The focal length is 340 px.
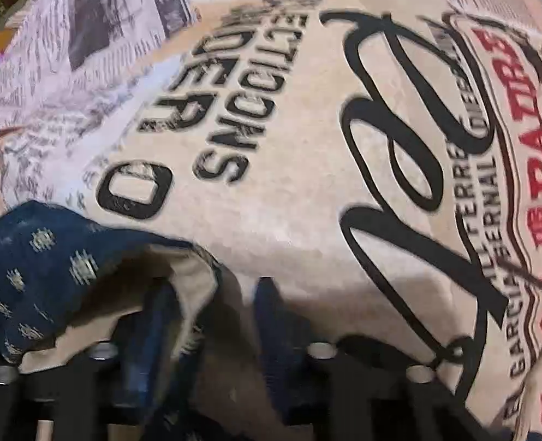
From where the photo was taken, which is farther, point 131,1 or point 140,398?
point 131,1

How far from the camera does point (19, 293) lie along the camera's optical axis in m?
0.112

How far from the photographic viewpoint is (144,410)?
60 mm

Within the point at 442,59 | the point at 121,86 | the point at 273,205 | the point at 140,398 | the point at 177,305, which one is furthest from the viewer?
the point at 121,86

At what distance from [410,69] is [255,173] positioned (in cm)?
10.7

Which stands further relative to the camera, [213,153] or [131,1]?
[131,1]

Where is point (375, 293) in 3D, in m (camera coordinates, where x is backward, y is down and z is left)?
(-0.119, 0.027, -0.040)

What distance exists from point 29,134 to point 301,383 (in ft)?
0.786

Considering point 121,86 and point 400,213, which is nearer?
point 400,213

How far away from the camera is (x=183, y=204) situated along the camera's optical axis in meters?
0.134

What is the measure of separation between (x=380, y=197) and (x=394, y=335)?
0.179 ft

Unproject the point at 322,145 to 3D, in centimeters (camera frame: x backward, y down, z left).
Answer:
(-13.9, -3.1, -2.3)

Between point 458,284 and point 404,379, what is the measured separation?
6.5 centimetres

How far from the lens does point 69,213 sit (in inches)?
5.19

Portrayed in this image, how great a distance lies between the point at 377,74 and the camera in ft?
0.511

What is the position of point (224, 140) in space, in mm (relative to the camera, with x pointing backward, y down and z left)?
(-145, -36, 20)

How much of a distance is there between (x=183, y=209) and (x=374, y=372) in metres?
0.095

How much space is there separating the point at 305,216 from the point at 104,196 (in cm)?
9.3

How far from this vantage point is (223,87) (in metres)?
0.161

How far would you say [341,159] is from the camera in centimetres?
13.6

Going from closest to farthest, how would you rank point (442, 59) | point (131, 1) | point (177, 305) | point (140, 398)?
point (140, 398) < point (177, 305) < point (442, 59) < point (131, 1)

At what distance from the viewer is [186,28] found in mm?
240

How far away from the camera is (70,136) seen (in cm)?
17.9
